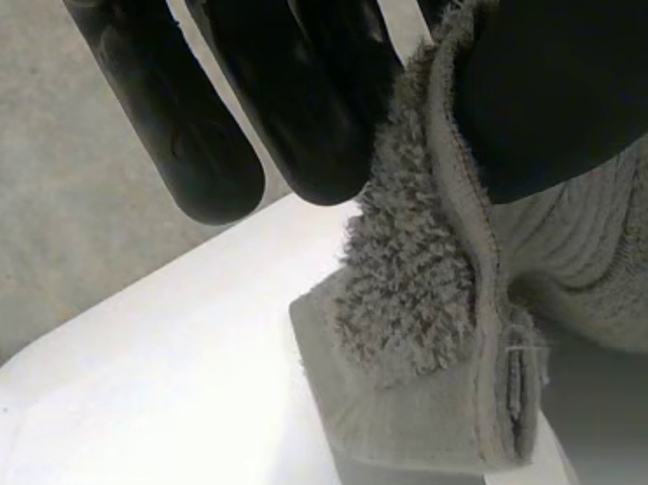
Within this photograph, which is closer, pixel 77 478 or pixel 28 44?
pixel 77 478

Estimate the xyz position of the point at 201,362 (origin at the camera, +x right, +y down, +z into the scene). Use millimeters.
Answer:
(-82, 81, 482)

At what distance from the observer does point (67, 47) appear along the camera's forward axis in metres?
0.642

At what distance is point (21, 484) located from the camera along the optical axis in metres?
0.465

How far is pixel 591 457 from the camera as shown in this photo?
24.1cm

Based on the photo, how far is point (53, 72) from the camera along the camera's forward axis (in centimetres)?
64.7

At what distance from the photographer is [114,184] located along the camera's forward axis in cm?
68.8

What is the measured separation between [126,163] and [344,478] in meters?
0.466

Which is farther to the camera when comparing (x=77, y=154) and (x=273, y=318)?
(x=77, y=154)

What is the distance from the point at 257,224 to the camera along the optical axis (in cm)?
69.0

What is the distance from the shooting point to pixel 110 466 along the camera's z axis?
0.421 m

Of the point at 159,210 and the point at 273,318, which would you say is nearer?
the point at 273,318

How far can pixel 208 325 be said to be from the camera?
530mm

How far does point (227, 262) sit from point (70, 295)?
18.6 cm

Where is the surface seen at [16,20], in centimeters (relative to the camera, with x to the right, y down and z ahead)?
(-26.9, -19.7, 62.8)

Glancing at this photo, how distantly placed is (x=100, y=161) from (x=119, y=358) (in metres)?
0.213

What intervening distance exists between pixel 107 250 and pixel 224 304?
0.211 meters

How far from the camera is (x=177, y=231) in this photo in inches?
28.11

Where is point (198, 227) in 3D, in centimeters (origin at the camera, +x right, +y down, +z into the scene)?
(-12.6, -1.6, 71.5)

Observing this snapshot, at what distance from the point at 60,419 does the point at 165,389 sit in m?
0.099

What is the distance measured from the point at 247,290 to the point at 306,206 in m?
0.140
